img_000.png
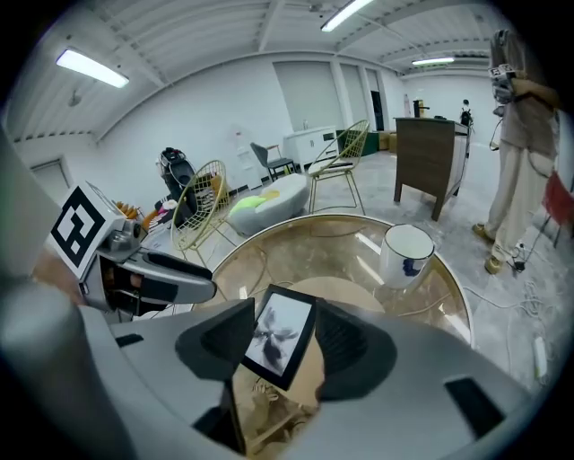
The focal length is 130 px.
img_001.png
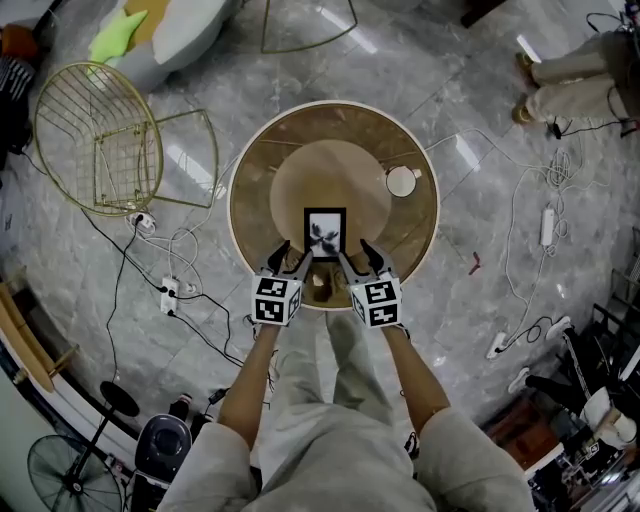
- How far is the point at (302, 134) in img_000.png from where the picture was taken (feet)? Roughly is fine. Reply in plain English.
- The distance from the camera to the point at (302, 134) in img_000.png is 7 feet.
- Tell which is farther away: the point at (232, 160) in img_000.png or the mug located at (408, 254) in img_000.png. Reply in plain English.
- Looking at the point at (232, 160) in img_000.png and the mug located at (408, 254) in img_000.png, the one further back is the point at (232, 160) in img_000.png.
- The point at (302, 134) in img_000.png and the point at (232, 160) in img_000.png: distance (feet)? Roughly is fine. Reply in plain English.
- From the point at (302, 134) in img_000.png to the point at (232, 160) in img_000.png it is 5 feet.
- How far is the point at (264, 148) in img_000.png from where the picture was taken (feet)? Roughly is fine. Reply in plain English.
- Measured from the camera, the point at (264, 148) in img_000.png is 5 feet away.
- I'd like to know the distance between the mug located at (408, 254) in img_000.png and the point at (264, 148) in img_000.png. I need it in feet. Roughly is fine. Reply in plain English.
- Measured point to point, the mug located at (408, 254) in img_000.png and the point at (264, 148) in img_000.png are 6 feet apart.
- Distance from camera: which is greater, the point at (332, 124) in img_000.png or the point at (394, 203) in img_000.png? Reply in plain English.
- Of the point at (332, 124) in img_000.png and the point at (394, 203) in img_000.png, the one with the larger depth is the point at (332, 124) in img_000.png.
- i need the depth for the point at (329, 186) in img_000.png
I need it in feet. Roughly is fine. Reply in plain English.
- Looking through the camera, the point at (329, 186) in img_000.png is about 5 feet away.
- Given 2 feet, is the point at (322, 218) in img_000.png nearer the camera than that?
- yes
